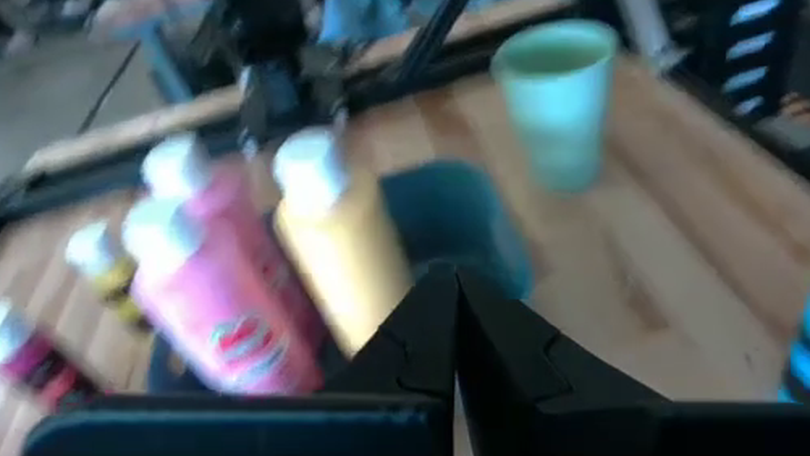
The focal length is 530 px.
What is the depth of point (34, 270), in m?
0.52
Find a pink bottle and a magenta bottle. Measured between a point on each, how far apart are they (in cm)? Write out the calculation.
Pink bottle: pixel (202, 296), depth ≈ 22.4 cm
Magenta bottle: pixel (12, 348), depth ≈ 30.6 cm
Difference across the image ≈ 15.3 cm
Depth difference = 30.6 - 22.4 = 8.2 cm
Distance = √(difference across the image² + depth difference²) = √(15.3² + 8.2²) = 17.4 cm
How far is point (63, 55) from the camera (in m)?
4.35
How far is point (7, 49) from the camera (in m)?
4.60
